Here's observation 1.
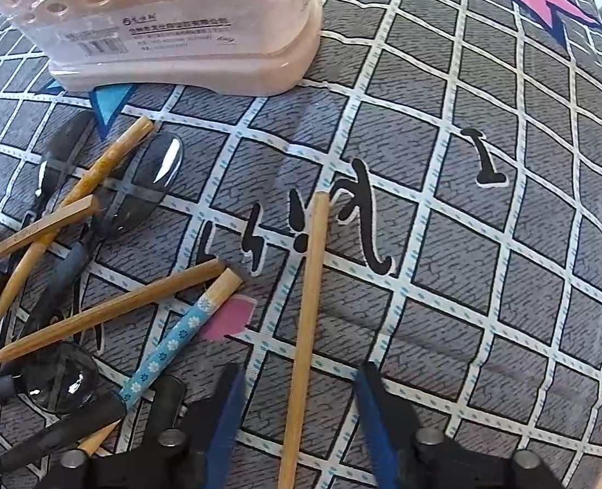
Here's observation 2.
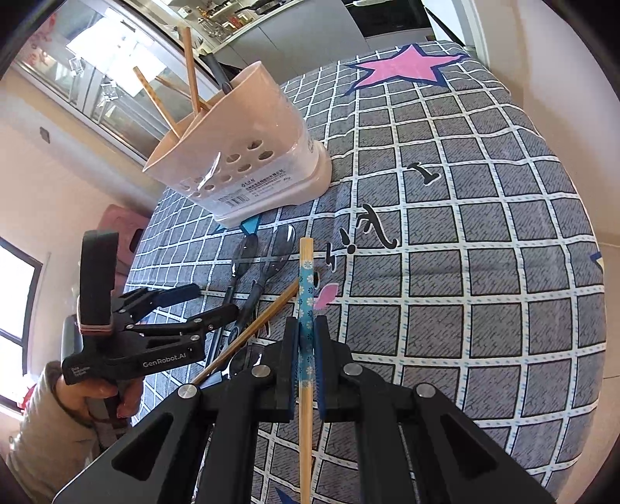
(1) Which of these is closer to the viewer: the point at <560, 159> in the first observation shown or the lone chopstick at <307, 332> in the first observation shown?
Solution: lone chopstick at <307, 332> in the first observation shown
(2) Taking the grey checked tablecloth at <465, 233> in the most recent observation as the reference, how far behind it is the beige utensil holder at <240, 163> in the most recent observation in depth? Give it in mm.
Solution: 51
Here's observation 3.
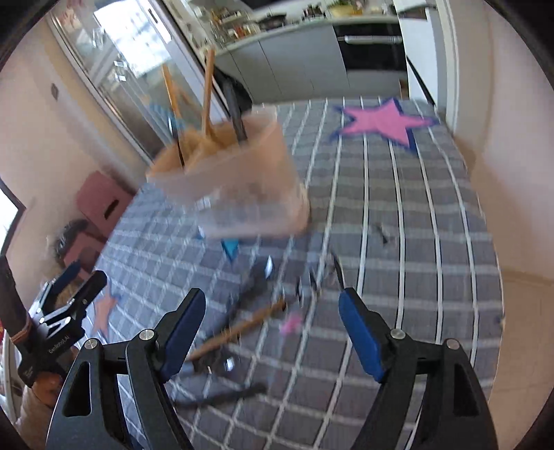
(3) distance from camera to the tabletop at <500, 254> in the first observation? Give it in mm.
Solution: 130
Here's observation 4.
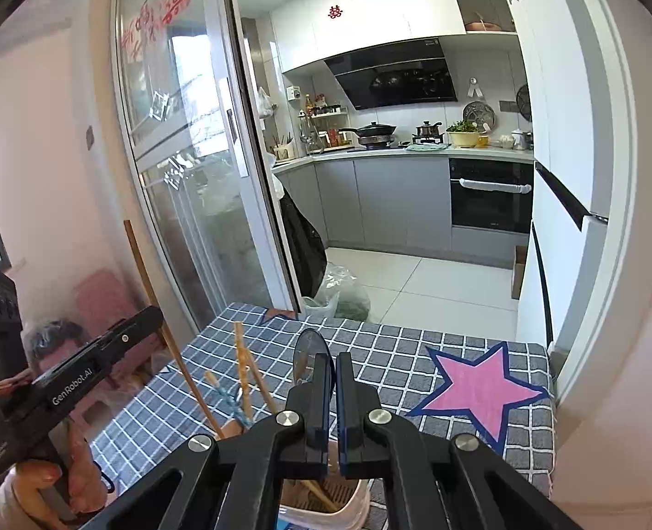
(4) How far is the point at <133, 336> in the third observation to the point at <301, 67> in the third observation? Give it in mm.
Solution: 2075
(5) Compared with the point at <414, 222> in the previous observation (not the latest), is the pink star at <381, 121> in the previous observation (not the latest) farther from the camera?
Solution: Yes.
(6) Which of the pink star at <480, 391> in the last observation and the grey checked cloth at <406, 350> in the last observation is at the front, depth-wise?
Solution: pink star
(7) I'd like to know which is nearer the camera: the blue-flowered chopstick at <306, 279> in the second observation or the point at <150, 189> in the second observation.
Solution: blue-flowered chopstick at <306, 279> in the second observation
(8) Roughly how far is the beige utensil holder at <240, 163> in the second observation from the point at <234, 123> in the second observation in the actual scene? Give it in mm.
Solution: 43
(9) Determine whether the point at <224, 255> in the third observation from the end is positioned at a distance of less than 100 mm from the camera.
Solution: No.
